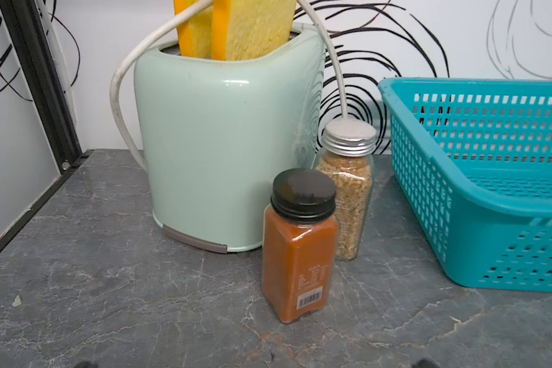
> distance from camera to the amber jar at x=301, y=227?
202 mm
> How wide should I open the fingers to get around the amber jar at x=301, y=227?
49 mm
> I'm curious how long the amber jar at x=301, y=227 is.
103 mm
